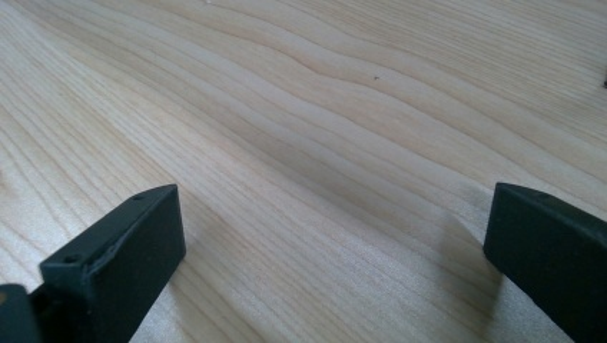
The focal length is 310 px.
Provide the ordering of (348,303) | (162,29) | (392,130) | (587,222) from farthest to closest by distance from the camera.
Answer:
(162,29), (392,130), (348,303), (587,222)

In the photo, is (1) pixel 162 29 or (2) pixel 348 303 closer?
(2) pixel 348 303

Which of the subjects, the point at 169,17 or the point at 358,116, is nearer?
the point at 358,116

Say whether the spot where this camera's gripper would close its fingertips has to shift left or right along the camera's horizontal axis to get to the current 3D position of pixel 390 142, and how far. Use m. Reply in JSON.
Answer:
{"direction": "right", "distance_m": 0.026}

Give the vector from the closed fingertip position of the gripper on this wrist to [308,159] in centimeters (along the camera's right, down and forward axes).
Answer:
(-0.7, -1.1, 0.7)

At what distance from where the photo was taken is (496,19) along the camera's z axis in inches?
6.27

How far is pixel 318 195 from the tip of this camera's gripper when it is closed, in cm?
0.4

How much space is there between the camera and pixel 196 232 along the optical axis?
0.346 ft

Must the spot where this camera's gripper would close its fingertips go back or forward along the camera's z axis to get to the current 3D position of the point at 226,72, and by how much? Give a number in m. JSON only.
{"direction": "forward", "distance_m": 0.028}

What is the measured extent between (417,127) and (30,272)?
143 mm

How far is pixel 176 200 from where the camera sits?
3.23 inches

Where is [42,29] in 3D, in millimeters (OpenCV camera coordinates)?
(-130, -71, 155)

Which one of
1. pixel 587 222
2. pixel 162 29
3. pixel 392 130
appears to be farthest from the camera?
pixel 162 29

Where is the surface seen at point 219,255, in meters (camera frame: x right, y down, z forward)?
(-0.027, 0.028, 0.102)

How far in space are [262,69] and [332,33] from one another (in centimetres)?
4.1

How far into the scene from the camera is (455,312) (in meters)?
0.094

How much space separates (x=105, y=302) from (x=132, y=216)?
0.018 meters

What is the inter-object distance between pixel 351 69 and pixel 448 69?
4.5cm

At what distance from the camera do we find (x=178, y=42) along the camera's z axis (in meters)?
0.150

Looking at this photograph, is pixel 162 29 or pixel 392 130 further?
pixel 162 29

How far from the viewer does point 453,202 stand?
111 mm

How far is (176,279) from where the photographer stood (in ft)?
0.323

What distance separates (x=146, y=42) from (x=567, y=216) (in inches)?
6.79

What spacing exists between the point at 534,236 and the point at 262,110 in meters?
0.100

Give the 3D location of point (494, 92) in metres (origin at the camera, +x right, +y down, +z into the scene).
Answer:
(0.084, -0.035, 0.135)

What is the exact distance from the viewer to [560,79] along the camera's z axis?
0.139 m

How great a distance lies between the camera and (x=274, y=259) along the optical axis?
10.1cm
